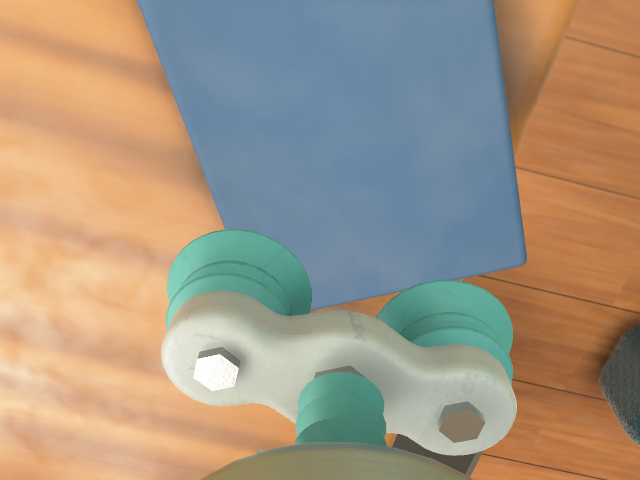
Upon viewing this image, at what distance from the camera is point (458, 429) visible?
0.363 ft

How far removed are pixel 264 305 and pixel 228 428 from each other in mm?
242

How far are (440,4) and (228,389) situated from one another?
166 millimetres

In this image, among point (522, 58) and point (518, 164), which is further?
point (518, 164)

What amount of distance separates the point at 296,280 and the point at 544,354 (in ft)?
4.222

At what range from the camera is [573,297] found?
121.3 centimetres

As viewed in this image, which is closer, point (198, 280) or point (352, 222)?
point (198, 280)

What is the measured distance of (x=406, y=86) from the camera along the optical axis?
22.6cm

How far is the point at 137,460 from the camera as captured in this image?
347 mm

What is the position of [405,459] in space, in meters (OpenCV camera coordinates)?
(0.010, 0.025, 0.064)

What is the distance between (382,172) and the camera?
0.243 meters

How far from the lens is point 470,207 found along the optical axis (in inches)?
9.78

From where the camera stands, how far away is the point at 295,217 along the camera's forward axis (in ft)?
0.832

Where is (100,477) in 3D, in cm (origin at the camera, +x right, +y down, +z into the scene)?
(-13.6, 14.7, 35.5)

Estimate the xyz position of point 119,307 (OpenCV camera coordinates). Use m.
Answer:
(-0.104, 0.035, 0.297)

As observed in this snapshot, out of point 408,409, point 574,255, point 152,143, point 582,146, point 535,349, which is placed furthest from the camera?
point 535,349

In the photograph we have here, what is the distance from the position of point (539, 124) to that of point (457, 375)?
3.416ft

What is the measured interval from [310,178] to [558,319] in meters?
1.139

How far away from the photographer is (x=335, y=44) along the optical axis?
0.220 metres

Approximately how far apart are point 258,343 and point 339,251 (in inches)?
6.17

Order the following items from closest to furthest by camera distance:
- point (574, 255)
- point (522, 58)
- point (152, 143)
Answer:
point (522, 58)
point (152, 143)
point (574, 255)

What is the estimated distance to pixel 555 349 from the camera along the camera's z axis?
4.185 feet
